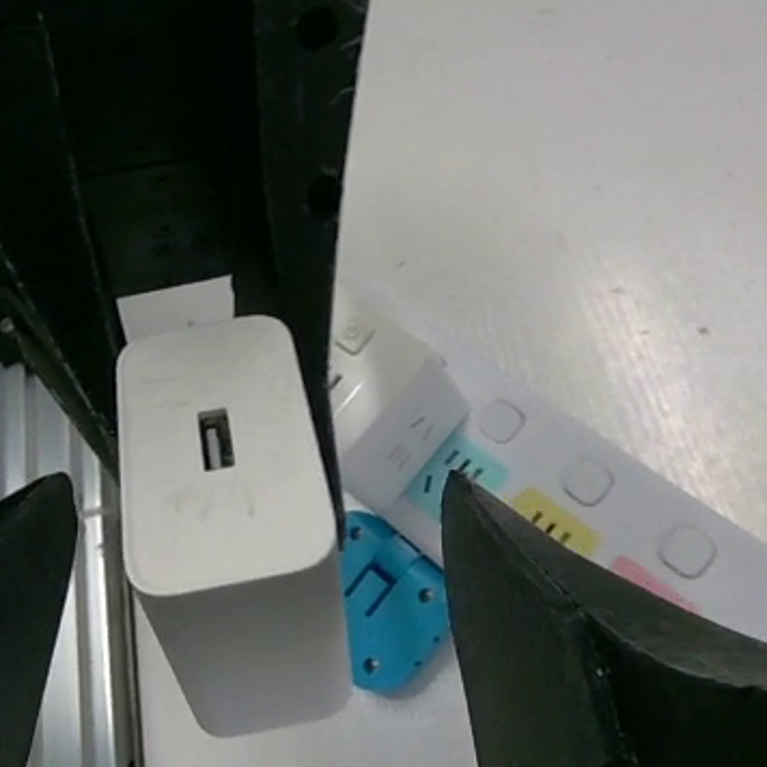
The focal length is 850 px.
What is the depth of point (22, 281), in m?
0.157
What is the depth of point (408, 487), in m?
0.347
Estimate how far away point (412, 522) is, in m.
0.343
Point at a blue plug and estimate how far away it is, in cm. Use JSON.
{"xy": [393, 587], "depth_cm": 34.3}
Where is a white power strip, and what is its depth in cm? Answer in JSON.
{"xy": [565, 479], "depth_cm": 32.3}
